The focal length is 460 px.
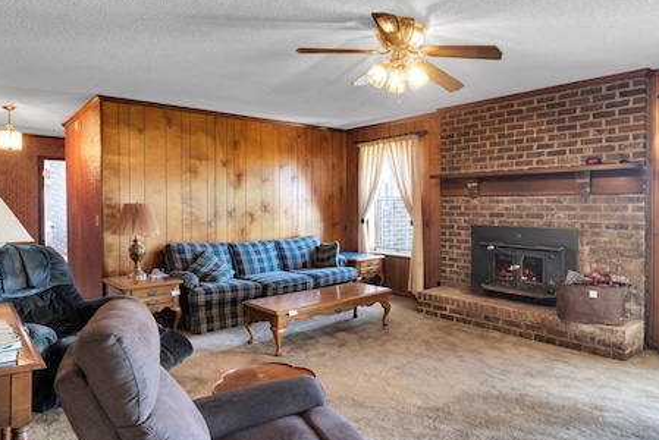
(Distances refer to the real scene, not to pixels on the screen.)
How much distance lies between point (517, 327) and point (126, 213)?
391cm

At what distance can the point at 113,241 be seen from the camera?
5030 mm

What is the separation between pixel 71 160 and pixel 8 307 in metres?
3.80

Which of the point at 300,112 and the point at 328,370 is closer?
the point at 328,370

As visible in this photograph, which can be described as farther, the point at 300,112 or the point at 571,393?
the point at 300,112

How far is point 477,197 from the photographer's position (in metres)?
5.11

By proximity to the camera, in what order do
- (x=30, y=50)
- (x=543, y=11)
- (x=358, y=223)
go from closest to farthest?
(x=543, y=11), (x=30, y=50), (x=358, y=223)

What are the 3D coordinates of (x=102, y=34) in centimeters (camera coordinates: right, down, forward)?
(-147, -121, 312)

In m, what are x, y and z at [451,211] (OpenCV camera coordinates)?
(1.47, -0.10, 5.42)

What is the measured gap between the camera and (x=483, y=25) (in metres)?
2.79

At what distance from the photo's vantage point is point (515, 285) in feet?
15.2

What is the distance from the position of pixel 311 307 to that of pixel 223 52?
7.21 ft

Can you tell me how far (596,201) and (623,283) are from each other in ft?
2.59

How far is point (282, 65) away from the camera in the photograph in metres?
3.74

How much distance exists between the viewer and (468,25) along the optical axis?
9.12 ft

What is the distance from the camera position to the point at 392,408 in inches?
114

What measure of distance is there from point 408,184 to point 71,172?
14.2ft

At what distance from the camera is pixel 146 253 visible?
523cm

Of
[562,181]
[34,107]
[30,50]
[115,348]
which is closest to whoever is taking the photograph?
[115,348]

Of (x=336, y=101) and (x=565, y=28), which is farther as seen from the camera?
(x=336, y=101)

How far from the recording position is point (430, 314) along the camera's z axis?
5.11 m

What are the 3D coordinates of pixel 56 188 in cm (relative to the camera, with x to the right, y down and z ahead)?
(-467, -55, 839)

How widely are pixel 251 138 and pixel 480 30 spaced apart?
374cm
